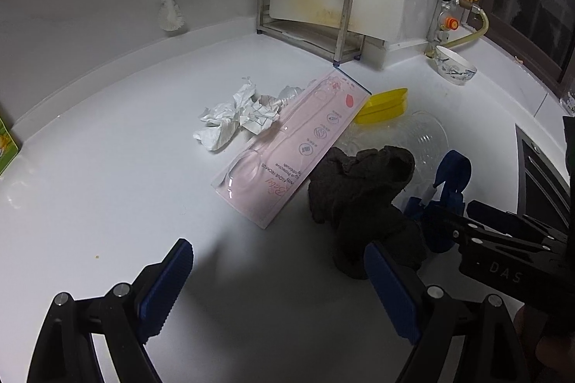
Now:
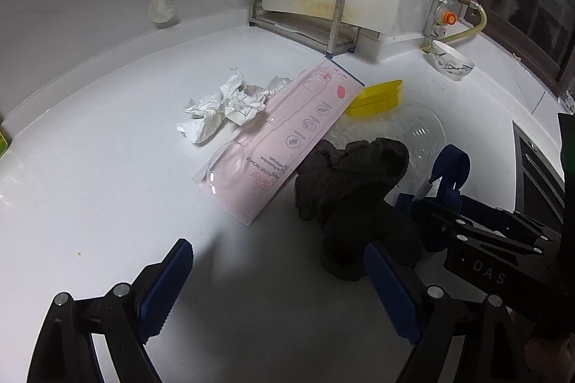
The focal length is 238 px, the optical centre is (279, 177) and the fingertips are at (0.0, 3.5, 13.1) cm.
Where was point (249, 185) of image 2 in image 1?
[264, 190]
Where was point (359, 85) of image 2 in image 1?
[367, 94]
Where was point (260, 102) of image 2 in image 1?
[274, 112]
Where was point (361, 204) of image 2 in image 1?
[368, 207]
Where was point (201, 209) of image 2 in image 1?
[217, 213]
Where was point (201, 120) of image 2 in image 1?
[217, 128]
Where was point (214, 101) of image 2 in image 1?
[229, 110]
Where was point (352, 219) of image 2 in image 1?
[362, 221]
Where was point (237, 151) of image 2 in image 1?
[253, 159]
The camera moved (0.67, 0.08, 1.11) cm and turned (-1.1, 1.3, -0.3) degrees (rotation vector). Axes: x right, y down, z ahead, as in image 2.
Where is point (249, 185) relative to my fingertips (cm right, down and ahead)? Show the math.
Same point in image 1: (264, 190)
Lens distortion: small
Corrected for the turn = (264, 190) rotated by (1.1, -1.3, 0.3) degrees = (259, 185)
Disparity in x = 259 - 249 = 10 px
Pixels from centre = 259 - 279 = -20 px
Depth = (focal length * move right - pixels from centre * move ahead) / disparity = (238 * 0.67 - (-20) * 1.11) / 10 = (159.46 - (-22.2)) / 10 = 181.66 / 10 = 18.2 cm
Right of the camera = (x - centre x) * depth / focal length = (249 - 279) * 18.2 / 238 = -2.3 cm
Down from the camera = (y - centre y) * depth / focal length = (185 - 177) * 18.2 / 238 = 0.6 cm
From the fingertips = (right, down, depth) - fingertips = (-2.3, 0.6, 18.2) - (0.0, 3.5, 13.1) = (-2.3, -2.9, 5.1) cm
Is that point where the fingertips would close? no
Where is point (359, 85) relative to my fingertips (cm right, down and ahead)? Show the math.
Same point in image 1: (367, 94)
Lens distortion: too large to triangulate
Estimated depth ~ 22.1 cm
Right of the camera ~ 8.3 cm
Down from the camera ~ -9.4 cm
From the fingertips = (right, down, depth) - fingertips = (8.3, -9.4, 22.1) - (0.0, 3.5, 13.1) = (8.3, -12.9, 9.0) cm
Is that point where the fingertips would close? no
